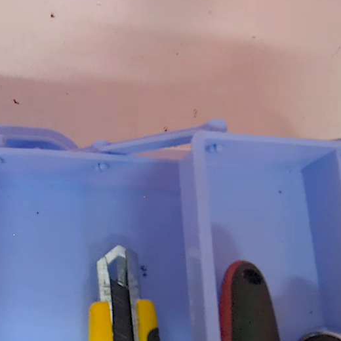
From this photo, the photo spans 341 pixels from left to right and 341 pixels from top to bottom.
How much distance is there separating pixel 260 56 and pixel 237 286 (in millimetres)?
241

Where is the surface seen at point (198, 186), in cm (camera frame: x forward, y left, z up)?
(16.4, -0.8, -0.6)

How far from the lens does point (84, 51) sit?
1.026 feet

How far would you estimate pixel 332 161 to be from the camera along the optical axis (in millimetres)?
197

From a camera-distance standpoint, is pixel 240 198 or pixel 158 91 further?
pixel 158 91

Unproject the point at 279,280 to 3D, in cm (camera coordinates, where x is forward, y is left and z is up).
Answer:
(19.0, -4.0, -4.1)

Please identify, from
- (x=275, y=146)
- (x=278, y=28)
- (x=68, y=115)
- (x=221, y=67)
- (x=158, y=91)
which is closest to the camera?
(x=275, y=146)

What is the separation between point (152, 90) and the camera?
0.32 metres

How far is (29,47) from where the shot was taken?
29.8cm

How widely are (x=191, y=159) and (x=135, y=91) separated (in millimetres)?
161

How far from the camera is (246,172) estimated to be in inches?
7.76

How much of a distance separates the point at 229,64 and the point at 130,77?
0.08 metres

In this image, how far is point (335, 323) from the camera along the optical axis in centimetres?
18.7

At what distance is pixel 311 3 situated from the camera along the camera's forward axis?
0.40m

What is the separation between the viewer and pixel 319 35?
15.55 inches

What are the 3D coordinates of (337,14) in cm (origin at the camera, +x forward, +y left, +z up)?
(40.9, -12.6, 11.6)

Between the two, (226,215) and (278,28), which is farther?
(278,28)

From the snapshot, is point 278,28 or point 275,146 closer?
point 275,146

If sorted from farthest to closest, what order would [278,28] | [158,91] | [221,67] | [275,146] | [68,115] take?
[278,28] → [221,67] → [158,91] → [68,115] → [275,146]

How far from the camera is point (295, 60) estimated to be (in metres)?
0.38

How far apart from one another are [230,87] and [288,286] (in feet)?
0.61

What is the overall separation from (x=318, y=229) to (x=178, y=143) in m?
0.07

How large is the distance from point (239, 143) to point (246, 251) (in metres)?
0.04
